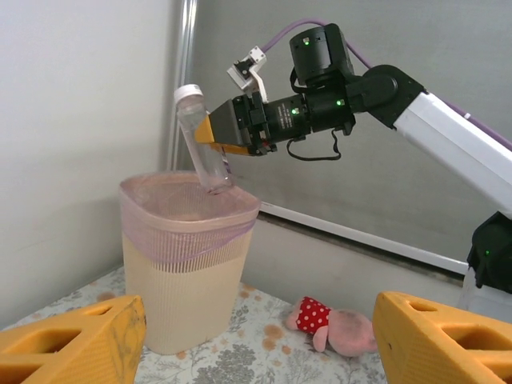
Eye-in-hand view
Question: Compute the distance between the fingertips and the bottle.
Options: 0.38 metres | 0.17 metres
Answer: 0.38 metres

